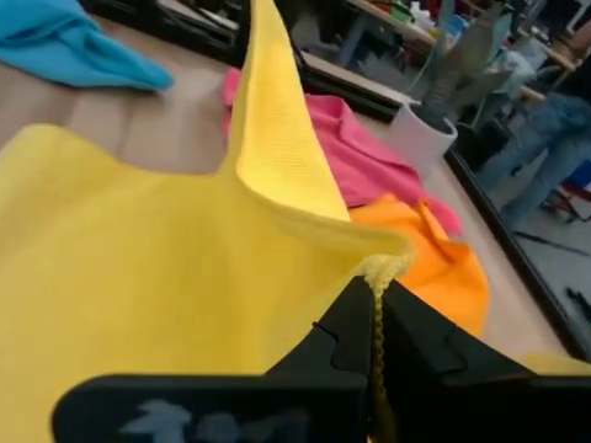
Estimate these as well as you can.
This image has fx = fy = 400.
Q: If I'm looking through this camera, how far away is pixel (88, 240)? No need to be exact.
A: 28cm.
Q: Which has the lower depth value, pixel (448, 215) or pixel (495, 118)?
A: Pixel (448, 215).
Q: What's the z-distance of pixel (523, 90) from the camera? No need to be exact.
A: 235cm.
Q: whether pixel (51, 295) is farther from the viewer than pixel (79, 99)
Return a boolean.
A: False
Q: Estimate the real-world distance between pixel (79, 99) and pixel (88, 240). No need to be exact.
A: 18cm.
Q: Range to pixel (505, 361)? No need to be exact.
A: 6cm.
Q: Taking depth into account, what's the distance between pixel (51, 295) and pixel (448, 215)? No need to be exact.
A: 40cm.
